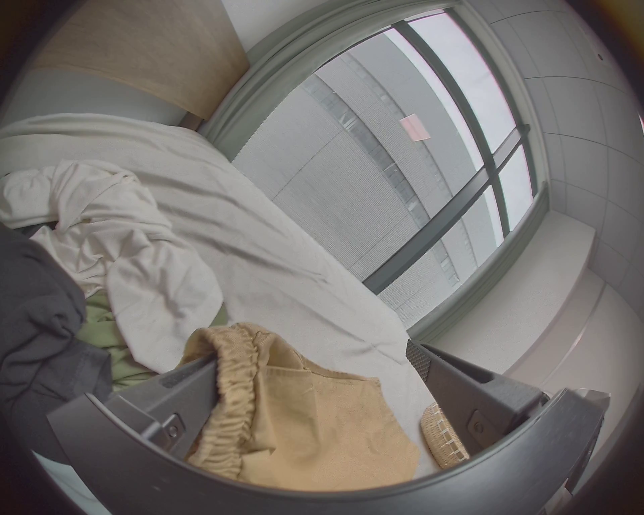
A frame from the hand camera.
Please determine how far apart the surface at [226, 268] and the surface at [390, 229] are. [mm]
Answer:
That's roughly 1220mm.
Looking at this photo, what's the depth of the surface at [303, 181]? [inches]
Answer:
About 40.2in from the camera.
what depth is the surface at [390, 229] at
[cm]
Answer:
Roughly 125.8cm from the viewpoint.
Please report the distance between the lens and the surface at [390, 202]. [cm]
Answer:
The camera is 116.7cm from the surface at [390, 202].
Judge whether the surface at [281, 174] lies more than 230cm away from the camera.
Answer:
no
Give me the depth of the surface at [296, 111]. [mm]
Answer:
Estimated at 848mm.
